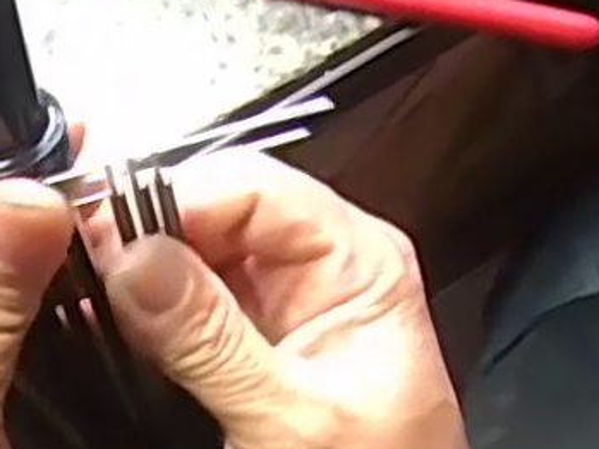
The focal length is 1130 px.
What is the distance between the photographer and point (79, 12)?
35.7 cm

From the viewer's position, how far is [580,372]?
0.521 meters

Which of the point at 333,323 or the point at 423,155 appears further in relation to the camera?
the point at 423,155

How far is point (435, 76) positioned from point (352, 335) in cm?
88.3

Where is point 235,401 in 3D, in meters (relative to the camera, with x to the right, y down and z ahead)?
(-0.012, 0.035, 0.220)

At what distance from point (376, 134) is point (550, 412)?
59.6 centimetres

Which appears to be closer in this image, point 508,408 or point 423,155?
point 508,408

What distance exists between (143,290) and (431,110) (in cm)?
91.9

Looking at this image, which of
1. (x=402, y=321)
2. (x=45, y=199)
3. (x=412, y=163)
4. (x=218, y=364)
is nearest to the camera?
(x=45, y=199)

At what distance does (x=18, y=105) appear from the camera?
0.603 ft

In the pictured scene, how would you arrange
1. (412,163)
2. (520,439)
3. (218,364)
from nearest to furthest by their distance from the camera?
(218,364) → (520,439) → (412,163)

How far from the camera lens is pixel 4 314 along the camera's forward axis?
0.620 feet

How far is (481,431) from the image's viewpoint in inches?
20.23

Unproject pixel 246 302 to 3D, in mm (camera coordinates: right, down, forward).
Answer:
(-12, 18, 255)

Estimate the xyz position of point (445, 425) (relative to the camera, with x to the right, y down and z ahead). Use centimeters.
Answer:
(3.1, 4.3, 24.4)

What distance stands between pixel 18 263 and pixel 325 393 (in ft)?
0.241

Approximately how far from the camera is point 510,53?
3.665 ft

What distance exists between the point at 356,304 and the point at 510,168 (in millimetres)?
943

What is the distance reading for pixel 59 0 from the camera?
14.03 inches

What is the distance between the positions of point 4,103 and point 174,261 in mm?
47

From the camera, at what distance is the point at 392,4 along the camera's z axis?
356 mm

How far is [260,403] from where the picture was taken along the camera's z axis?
0.723ft

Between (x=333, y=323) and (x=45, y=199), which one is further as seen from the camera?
(x=333, y=323)
